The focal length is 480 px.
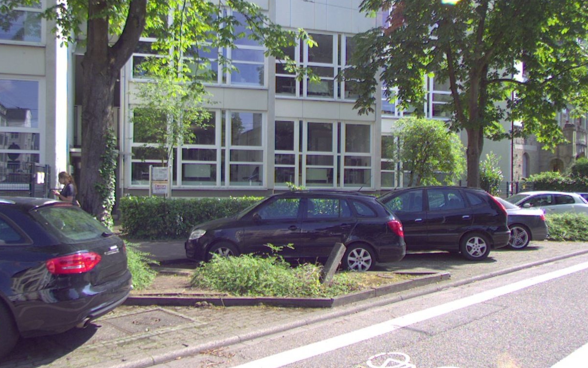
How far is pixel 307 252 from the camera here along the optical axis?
8.74m

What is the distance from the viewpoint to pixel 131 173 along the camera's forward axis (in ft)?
54.9

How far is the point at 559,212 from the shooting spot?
727 inches

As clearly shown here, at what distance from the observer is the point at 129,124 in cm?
1670

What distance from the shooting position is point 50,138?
12276mm

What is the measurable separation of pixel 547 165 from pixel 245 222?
32938 mm

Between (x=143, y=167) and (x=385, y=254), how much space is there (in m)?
10.9

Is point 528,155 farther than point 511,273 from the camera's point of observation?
Yes

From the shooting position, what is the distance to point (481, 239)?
11134mm

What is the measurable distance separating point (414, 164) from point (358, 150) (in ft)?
8.82

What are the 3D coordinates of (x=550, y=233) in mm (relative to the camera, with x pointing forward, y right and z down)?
(13444, 6602, 1241)

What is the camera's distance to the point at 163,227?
12.6 metres

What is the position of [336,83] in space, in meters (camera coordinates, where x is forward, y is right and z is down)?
(25.74, 2.17, -5.04)

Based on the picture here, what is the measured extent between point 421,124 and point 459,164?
5.87m

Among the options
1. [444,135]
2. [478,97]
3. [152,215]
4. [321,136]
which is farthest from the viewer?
[321,136]

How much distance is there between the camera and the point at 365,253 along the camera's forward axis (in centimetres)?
878

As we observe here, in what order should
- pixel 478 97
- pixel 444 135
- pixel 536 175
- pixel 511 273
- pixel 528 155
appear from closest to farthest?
pixel 511 273, pixel 478 97, pixel 444 135, pixel 536 175, pixel 528 155

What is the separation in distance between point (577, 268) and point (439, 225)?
8.40 ft

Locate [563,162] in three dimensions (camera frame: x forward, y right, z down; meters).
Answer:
(37.81, 19.47, -1.54)

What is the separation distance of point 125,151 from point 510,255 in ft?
39.3

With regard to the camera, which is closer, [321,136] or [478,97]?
[478,97]

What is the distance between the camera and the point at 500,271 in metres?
9.42
